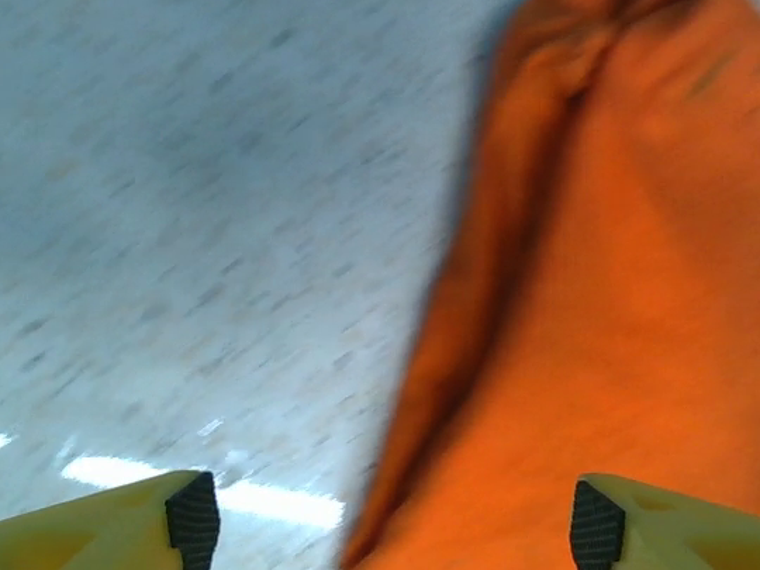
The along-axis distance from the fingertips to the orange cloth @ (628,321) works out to 0.083 m.
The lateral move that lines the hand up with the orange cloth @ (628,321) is 0.074 m to the right.
